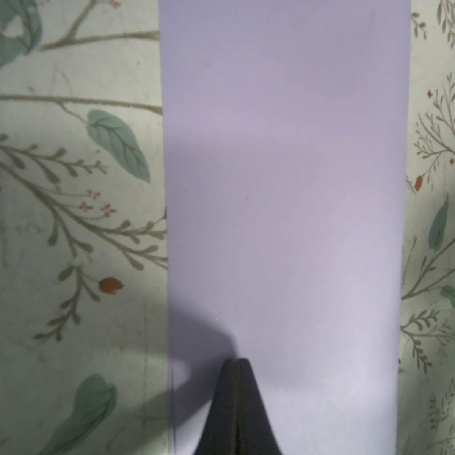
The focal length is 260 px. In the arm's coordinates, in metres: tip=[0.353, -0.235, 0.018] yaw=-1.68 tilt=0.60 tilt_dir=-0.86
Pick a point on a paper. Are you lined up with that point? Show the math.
Paper: at (283, 197)
Where the gripper would land, going straight down: (230, 366)
Gap right in the image ≈ 0.021 m
Gap up in the image ≈ 0.062 m
Image right, in the arm's axes = (cos(yaw), sin(yaw)) = (cos(-1.68), sin(-1.68)) = (-0.109, -0.994)
Image up, in the arm's axes = (-sin(yaw), cos(yaw)) = (0.994, -0.109)
Move = gap right × image right + gap up × image up = 0.021 × (-0.109, -0.994) + 0.062 × (0.994, -0.109) = (0.059, -0.028) m
Goal = tip + move = (0.353, -0.235) + (0.059, -0.028) = (0.412, -0.263) m
Length of the move = √(0.059² + (-0.028)²) = 0.065 m
Lined up (within 0.02 m)? 0.065 ≥ 0.02, so no
